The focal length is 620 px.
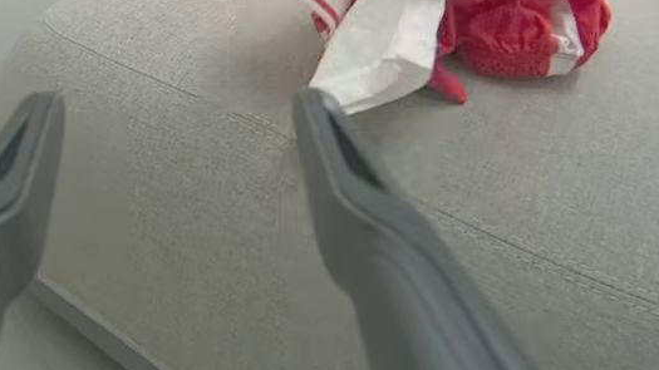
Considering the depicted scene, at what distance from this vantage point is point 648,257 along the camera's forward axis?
13.80 inches

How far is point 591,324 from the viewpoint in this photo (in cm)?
33.9

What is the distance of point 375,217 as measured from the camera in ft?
0.257

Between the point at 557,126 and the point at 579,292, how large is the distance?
4.45 inches

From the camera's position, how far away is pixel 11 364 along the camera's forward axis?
57.8 cm

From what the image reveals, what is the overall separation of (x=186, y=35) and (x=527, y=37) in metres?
0.230

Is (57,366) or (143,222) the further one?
(57,366)

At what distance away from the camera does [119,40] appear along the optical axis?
428mm

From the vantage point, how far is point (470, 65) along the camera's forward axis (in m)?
0.435

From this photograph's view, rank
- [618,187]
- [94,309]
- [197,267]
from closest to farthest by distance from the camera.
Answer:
[618,187], [197,267], [94,309]

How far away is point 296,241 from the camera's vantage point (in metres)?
0.375

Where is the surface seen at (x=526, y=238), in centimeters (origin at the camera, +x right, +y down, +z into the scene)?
(9.9, 2.5, 35.1)

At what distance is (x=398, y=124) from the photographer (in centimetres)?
38.5

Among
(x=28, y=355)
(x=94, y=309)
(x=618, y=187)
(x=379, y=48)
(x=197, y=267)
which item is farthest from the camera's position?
(x=28, y=355)

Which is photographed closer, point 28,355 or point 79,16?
point 79,16

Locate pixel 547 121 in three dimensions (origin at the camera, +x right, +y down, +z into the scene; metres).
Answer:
(0.133, -0.042, 0.412)

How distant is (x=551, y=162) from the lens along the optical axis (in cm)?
38.1

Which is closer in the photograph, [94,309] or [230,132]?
[230,132]

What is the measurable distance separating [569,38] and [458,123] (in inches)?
4.13

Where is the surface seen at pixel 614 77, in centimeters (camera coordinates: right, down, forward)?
(20.5, -8.1, 48.7)

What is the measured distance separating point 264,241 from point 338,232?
304 millimetres

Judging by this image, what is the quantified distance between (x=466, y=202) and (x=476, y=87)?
0.100m

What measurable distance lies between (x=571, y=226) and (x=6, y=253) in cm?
32.3
